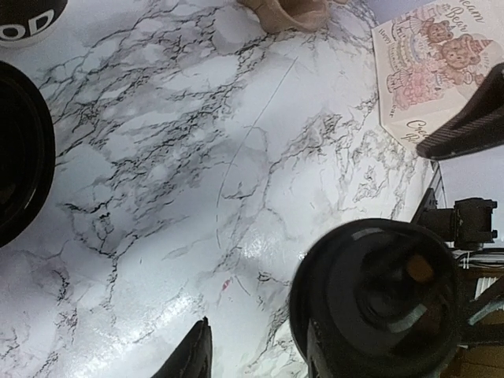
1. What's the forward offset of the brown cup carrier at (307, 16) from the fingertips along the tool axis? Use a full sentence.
Along where the gripper points, the separation between its tips and the brown cup carrier at (307, 16) is 21.1 cm.
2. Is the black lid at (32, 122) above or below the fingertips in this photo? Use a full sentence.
In the photo, the black lid at (32, 122) is above the fingertips.
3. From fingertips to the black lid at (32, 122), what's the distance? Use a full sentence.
Measured at the fingertips, my distance to the black lid at (32, 122) is 13.8 cm.
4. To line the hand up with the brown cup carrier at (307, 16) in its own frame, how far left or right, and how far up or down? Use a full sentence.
Aligning the claw with the brown cup carrier at (307, 16) in the end effector's frame takes 4.8 cm to the right and 15.6 cm up.
